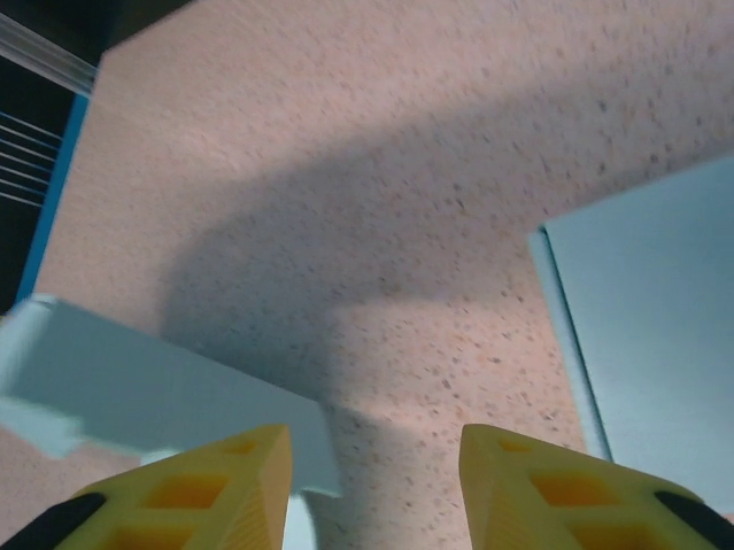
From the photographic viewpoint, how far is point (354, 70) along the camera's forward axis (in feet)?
1.050

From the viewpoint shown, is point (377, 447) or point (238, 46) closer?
point (377, 447)

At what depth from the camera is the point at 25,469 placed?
1.580 feet

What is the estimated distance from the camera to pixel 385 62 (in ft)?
0.994

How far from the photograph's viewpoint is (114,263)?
1.546ft

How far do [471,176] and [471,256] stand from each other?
46 millimetres

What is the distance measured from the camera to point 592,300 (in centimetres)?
15.5

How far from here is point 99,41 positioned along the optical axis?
63.0cm

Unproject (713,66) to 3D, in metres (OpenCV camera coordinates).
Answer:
(0.146, -0.088, 0.187)

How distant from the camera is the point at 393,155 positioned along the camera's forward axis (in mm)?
280

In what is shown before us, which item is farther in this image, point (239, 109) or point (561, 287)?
point (239, 109)

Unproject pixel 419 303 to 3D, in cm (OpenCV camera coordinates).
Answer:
(2.9, 1.6, 24.4)

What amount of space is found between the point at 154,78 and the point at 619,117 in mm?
507

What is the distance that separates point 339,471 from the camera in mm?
247

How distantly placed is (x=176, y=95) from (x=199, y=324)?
270mm

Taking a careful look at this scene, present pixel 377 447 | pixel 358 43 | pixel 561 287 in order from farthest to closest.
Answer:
pixel 358 43
pixel 377 447
pixel 561 287

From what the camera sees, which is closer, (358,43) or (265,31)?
(358,43)

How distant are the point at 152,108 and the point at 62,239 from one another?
21.8 cm

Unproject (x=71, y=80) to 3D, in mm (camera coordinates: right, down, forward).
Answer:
(-455, -299, 690)

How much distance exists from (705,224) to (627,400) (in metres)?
0.061

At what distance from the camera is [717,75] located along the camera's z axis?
0.186m

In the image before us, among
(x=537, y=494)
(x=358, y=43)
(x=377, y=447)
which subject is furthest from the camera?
(x=358, y=43)

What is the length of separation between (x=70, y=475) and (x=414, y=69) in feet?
1.536
